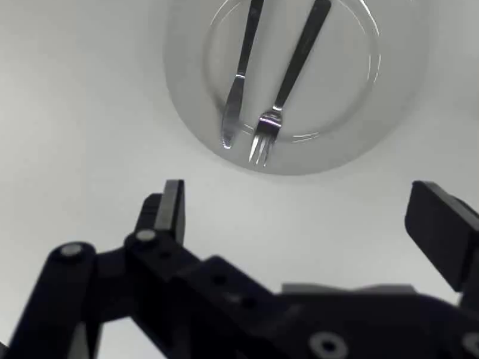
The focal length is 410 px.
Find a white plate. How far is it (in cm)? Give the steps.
Pixel: (358, 82)
Opposite edges: (166, 39), (423, 66)
Size in pixels = √((423 - 166)² + (66 - 39)²) = 258 px
Real size ≈ 25.2 cm
Distance = focal length × real size / size in pixels = 410 × 25.2 / 258 = 40.0 cm
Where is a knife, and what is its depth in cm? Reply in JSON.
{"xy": [231, 115], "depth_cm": 45.2}
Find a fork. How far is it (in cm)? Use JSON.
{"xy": [271, 119], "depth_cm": 45.7}
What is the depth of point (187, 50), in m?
0.423
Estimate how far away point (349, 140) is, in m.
0.450
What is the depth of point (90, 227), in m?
0.612
